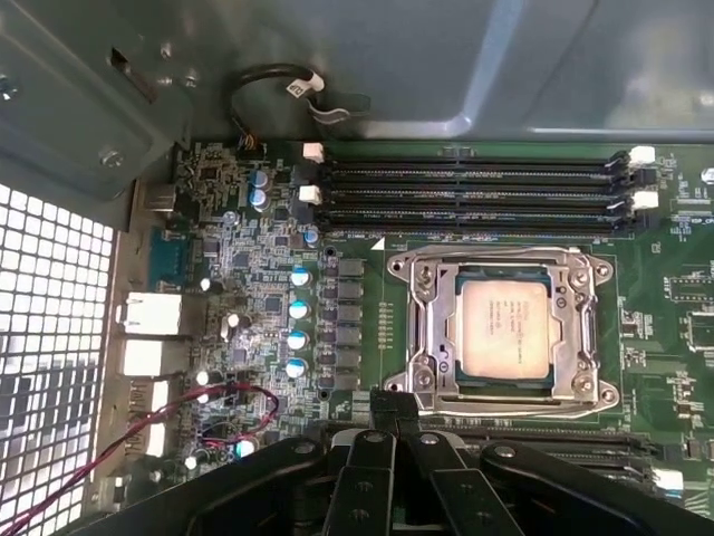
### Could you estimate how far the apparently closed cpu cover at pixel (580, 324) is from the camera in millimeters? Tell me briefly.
Its depth is about 193 mm.

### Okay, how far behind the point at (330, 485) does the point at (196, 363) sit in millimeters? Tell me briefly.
The point at (196, 363) is 95 mm farther back.

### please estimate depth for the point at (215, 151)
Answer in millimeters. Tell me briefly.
221 mm or so.

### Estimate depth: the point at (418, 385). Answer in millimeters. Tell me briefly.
It's roughly 195 mm from the lens.

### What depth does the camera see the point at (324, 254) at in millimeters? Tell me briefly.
I'd say 210 mm.

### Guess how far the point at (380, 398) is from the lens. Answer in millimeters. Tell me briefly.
156 mm, roughly.

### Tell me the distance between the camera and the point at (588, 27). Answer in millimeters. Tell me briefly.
The depth is 138 mm.

